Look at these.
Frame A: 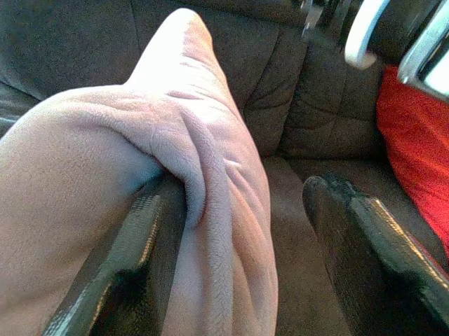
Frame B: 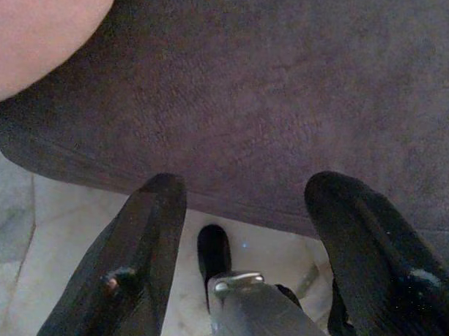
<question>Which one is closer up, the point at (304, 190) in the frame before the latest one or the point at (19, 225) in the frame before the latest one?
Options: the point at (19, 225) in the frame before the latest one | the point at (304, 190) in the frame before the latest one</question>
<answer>the point at (19, 225) in the frame before the latest one</answer>
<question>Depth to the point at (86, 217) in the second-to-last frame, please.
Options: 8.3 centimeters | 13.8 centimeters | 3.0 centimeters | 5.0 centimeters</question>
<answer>8.3 centimeters</answer>
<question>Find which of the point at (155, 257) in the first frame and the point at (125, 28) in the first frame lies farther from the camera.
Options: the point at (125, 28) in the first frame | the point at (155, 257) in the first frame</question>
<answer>the point at (125, 28) in the first frame</answer>
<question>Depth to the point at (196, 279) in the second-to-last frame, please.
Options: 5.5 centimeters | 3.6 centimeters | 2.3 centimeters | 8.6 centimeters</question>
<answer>8.6 centimeters</answer>
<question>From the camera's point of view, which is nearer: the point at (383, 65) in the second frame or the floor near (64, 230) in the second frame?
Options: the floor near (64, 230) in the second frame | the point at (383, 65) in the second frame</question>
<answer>the point at (383, 65) in the second frame</answer>
